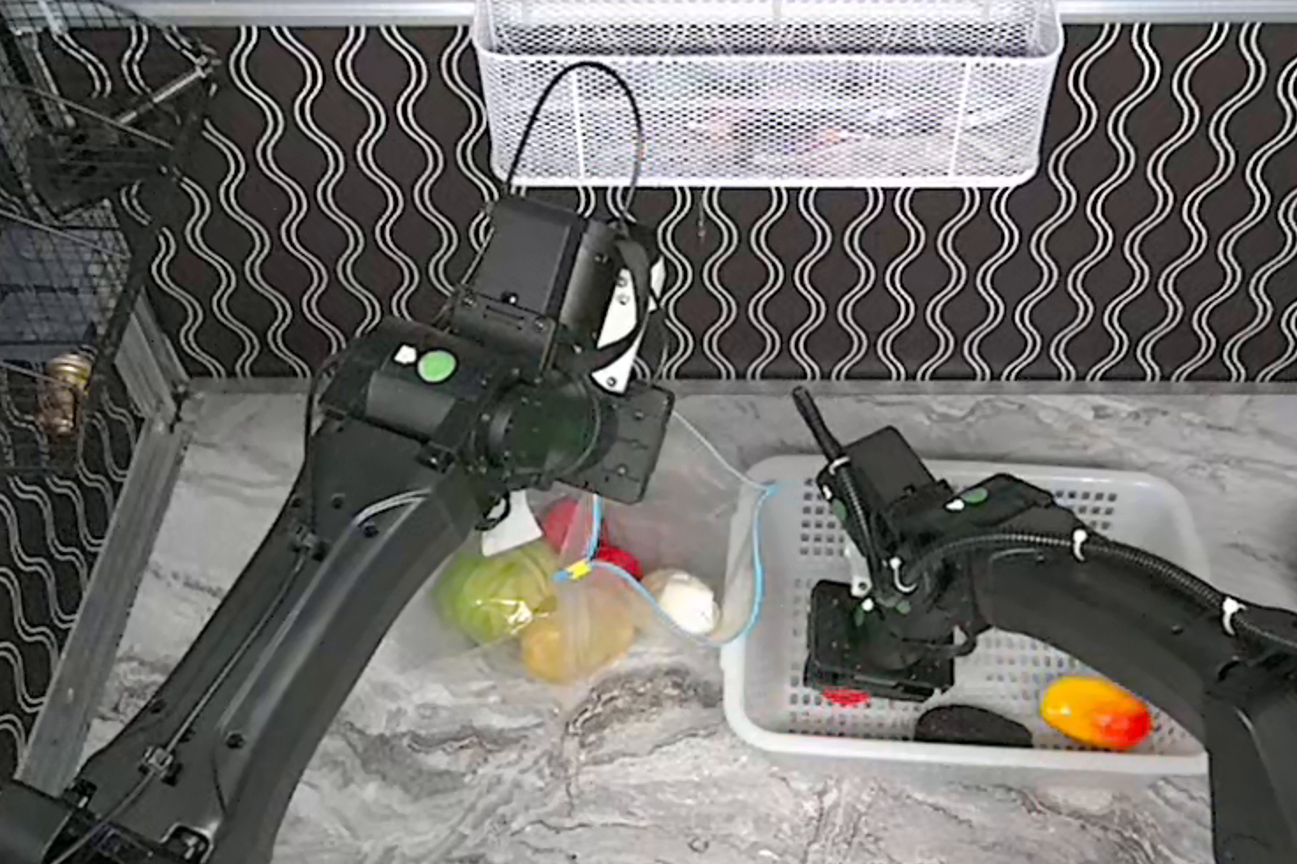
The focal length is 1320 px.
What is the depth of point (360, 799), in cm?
96.7
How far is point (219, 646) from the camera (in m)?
0.48
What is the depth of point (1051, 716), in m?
0.97
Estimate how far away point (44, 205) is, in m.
0.93
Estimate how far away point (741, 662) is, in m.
0.93
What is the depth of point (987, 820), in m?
0.96
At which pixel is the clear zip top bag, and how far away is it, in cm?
(622, 573), 81.6 cm
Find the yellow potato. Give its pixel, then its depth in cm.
(587, 610), 78.6 cm
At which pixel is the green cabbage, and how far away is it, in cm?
(481, 598), 99.6 cm
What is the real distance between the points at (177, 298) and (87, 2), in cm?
31.5
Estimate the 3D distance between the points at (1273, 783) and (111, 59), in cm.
96.1
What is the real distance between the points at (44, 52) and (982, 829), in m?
0.91
